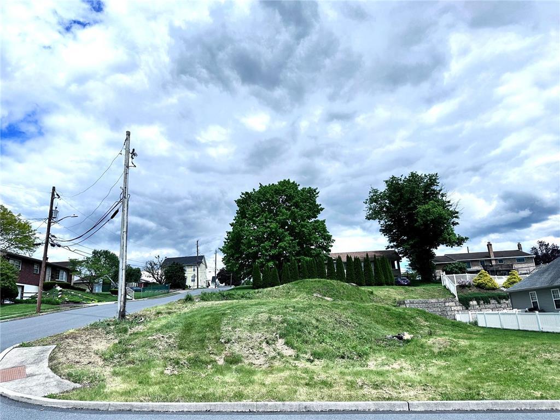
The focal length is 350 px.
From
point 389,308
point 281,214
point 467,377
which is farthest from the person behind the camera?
point 281,214

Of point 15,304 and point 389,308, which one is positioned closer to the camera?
point 389,308

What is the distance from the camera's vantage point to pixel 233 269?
41.4 m

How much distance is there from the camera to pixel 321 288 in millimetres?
26219

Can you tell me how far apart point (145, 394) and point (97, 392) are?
1053 millimetres

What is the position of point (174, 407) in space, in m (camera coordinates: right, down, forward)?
(-1.95, 3.64, 6.55)

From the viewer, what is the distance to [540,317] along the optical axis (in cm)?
2108

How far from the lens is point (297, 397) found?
270 inches

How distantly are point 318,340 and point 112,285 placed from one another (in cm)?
6467

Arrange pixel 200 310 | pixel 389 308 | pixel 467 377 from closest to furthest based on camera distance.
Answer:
1. pixel 467 377
2. pixel 200 310
3. pixel 389 308

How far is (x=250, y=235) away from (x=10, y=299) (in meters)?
23.5

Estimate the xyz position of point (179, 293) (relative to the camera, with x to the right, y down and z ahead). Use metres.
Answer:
(-14.86, 12.37, 52.22)

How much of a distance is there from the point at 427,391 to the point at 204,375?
4.95 metres

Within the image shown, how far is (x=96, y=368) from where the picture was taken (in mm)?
9102

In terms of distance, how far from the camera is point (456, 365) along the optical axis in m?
9.35

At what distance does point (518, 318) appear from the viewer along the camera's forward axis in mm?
22672

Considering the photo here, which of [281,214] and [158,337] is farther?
[281,214]

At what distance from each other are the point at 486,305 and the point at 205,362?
31481mm

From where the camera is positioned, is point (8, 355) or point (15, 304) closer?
point (8, 355)

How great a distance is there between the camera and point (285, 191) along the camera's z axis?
4375cm

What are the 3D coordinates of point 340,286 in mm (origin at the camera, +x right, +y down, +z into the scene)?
(4696, 5917, 27297)

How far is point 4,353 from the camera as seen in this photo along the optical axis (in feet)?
35.8

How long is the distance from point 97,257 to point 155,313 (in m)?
57.9
